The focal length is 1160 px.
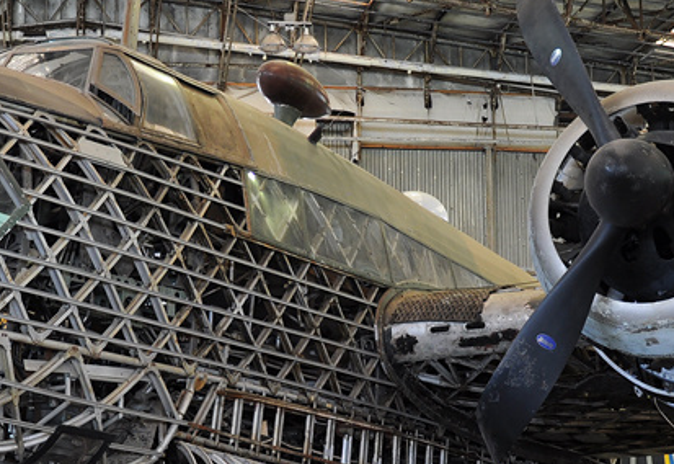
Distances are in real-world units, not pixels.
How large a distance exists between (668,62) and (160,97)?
22635 mm

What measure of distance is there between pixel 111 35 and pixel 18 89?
66.0ft

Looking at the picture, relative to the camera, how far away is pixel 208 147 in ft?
26.9

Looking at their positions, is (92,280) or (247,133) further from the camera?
(247,133)

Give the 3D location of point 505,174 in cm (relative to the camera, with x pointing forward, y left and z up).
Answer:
(2818, -394, 134)

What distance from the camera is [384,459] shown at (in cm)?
919

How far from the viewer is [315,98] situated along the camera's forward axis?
9778 mm

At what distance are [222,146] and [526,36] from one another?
221cm

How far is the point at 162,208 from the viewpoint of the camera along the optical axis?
24.9ft

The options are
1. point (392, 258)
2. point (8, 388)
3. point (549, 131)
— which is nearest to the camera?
point (8, 388)

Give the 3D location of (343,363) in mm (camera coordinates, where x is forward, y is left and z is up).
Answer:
(8975, -47, -1020)

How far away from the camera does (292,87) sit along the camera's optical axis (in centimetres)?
959

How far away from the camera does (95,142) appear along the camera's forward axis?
24.0ft

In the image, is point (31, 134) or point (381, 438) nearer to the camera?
point (31, 134)

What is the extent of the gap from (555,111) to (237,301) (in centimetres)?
2158

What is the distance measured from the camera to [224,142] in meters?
8.41

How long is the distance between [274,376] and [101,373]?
1640 mm

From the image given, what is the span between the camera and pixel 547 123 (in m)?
28.3

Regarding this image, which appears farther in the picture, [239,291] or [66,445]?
[239,291]

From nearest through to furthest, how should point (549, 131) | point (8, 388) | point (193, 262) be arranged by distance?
point (8, 388) → point (193, 262) → point (549, 131)

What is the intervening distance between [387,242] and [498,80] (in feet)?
61.2

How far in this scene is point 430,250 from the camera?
1083 centimetres

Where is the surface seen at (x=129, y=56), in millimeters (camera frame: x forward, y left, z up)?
(8154, 1455, 1222)
